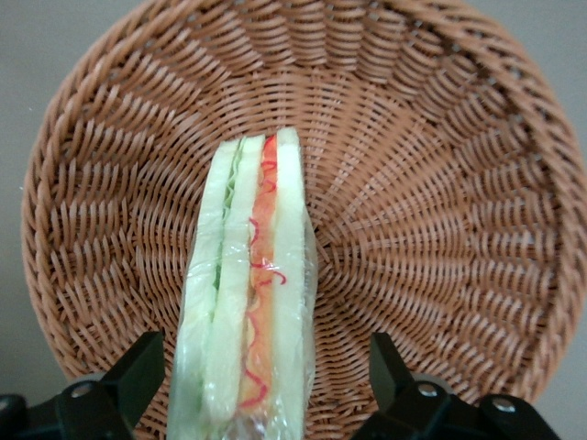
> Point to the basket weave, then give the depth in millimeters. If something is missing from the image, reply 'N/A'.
column 431, row 229, 213 millimetres
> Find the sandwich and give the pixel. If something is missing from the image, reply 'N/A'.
column 248, row 293
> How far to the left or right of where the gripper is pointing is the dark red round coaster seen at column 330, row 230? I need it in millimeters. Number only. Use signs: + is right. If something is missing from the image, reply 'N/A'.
N/A
